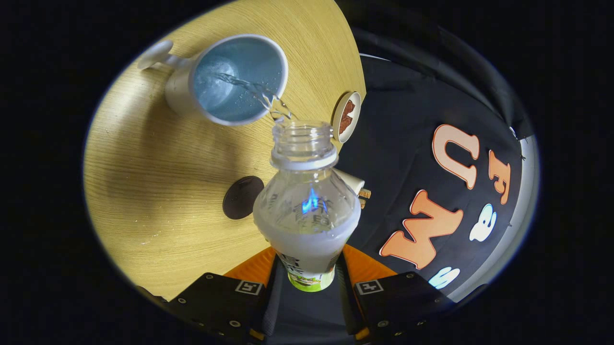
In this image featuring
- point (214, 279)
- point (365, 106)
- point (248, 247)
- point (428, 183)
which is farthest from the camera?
point (365, 106)

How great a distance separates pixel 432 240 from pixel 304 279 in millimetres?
672

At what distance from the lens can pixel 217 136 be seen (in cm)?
17.1

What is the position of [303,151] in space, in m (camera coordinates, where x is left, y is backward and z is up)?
(0.004, -0.070, 0.014)

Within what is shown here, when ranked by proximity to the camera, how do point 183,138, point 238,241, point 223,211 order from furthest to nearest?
point 238,241 > point 223,211 > point 183,138

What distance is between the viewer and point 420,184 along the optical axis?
1.796 feet

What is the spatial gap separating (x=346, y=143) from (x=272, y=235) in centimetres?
67.8

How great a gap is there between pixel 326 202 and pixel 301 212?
1.4 cm

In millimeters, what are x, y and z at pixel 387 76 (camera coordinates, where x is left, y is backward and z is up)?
(-443, -647, 688)

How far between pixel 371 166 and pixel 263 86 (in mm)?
604

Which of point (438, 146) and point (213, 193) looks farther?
point (438, 146)

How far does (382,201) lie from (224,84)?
0.65 m

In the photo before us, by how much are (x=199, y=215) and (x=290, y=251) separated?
198mm

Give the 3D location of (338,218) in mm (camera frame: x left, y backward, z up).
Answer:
(-14, -77, -23)

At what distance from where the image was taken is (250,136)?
0.740 ft

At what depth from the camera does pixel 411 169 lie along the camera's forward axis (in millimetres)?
573

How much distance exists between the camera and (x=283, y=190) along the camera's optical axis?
0.263 feet

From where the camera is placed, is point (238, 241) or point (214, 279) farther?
point (238, 241)

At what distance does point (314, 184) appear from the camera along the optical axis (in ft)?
0.26

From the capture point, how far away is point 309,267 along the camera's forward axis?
0.310ft

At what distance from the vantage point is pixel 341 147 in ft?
2.28

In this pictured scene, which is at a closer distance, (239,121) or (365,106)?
(239,121)

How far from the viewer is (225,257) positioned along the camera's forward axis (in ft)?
0.95
